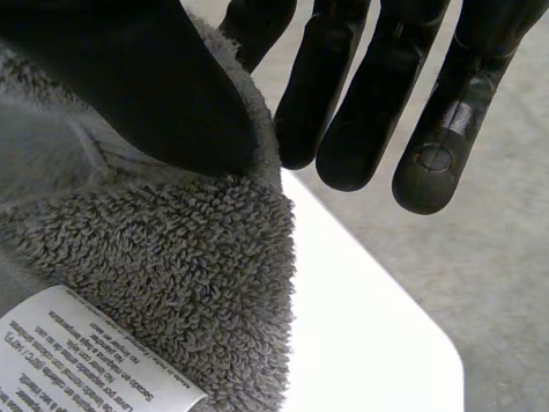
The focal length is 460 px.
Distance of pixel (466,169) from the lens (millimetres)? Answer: 635 mm
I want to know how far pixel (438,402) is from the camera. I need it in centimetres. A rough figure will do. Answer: 57 cm
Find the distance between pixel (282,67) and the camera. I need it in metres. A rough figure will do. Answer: 0.69 m
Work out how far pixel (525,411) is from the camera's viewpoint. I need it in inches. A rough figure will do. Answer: 28 in
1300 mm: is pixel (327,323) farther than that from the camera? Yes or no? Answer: no
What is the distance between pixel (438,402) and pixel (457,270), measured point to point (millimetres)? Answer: 201 mm
